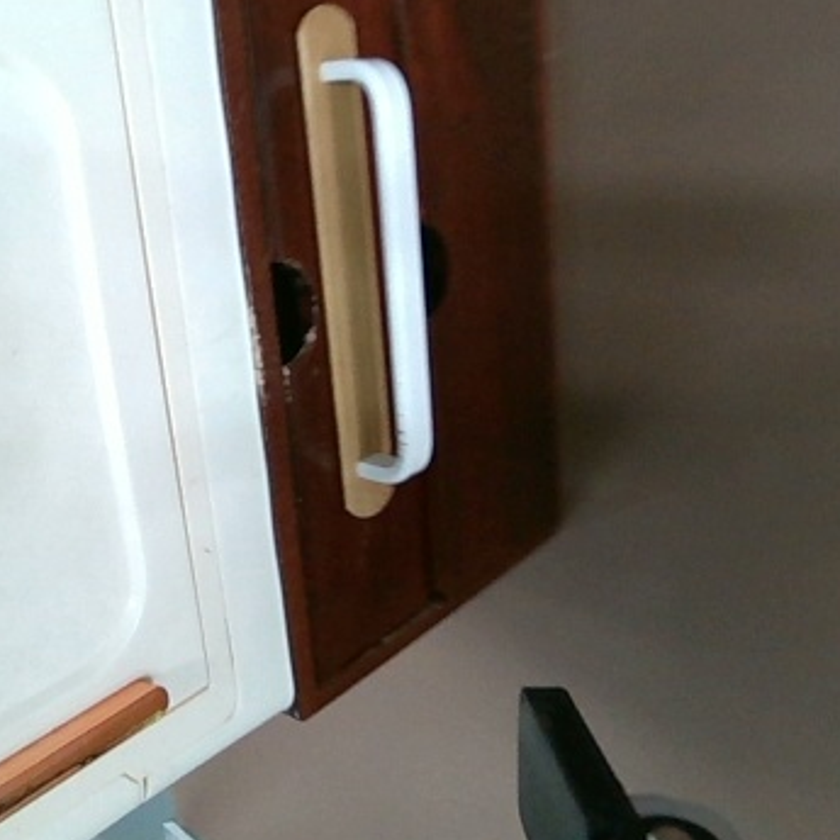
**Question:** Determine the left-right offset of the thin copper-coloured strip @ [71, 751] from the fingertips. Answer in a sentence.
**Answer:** To be in line with the thin copper-coloured strip @ [71, 751], the fingertips should slide 6.8 cm left.

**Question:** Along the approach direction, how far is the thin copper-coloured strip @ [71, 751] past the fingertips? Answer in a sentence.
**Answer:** The gripper's remaining advance to be level with the thin copper-coloured strip @ [71, 751] is 14.2 cm.

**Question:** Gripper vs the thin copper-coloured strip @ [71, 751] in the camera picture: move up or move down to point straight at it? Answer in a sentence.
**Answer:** Pointing the TCP at the thin copper-coloured strip @ [71, 751] means moving it in the image down.

